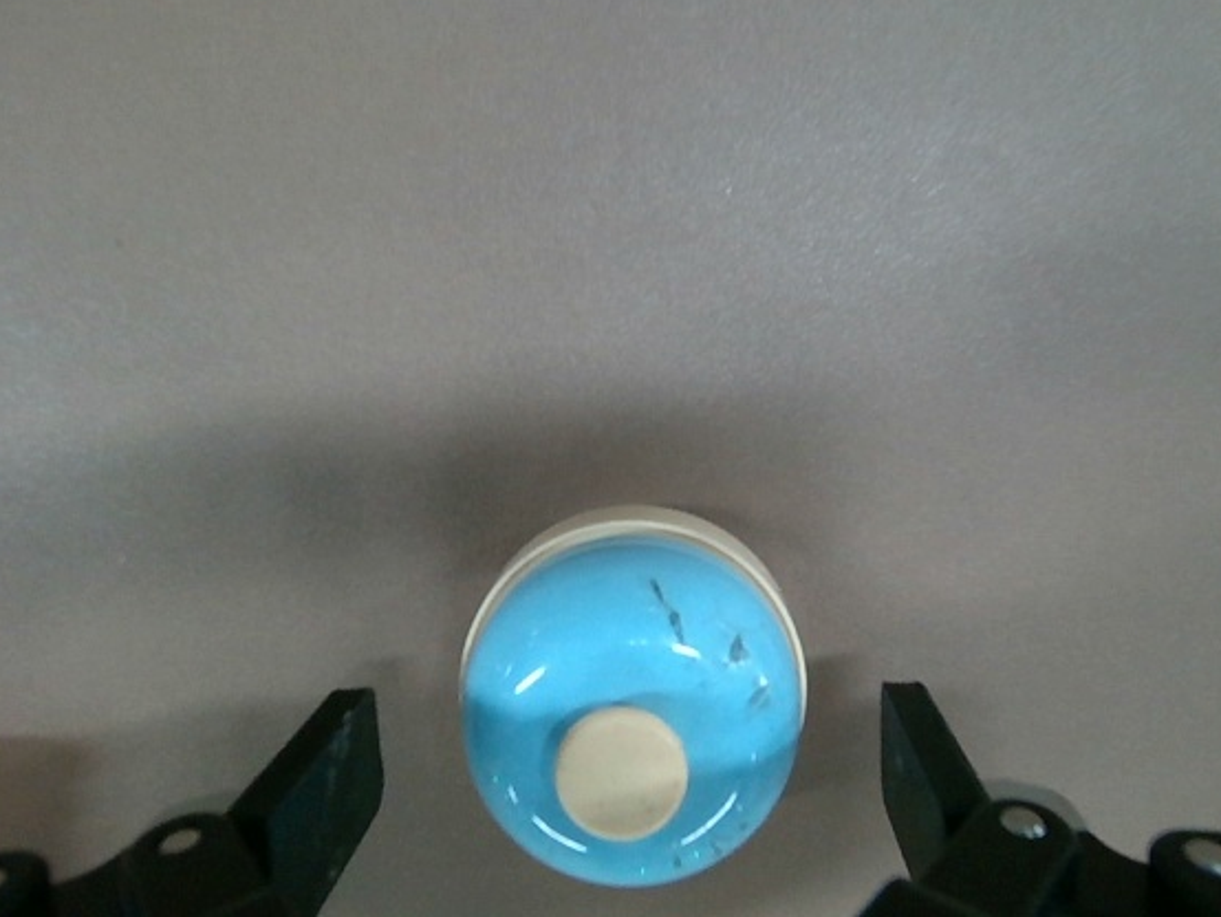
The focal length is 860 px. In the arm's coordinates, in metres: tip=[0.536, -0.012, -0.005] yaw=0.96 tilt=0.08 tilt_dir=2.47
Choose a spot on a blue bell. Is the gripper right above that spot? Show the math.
Blue bell: at (635, 697)
Spot straight below the gripper: (629, 702)
Offset right in the picture ≈ 0.002 m
Offset up in the picture ≈ 0.015 m
Picture right, in the arm's axes = (cos(yaw), sin(yaw)) = (cos(0.96), sin(0.96)) = (0.574, 0.819)
Picture up, in the arm's axes = (-sin(yaw), cos(yaw)) = (-0.819, 0.574)
Move = offset right · picture right + offset up · picture up = 0.002 · (0.574, 0.819) + 0.015 · (-0.819, 0.574) = (-0.011, 0.010) m
Goal = tip + move = (0.536, -0.012) + (-0.011, 0.010) = (0.525, -0.002) m
Distance to move = √((-0.011)² + 0.010²) = 0.015 m
Lined up (within 0.02 m)? 0.015 < 0.02, so yes
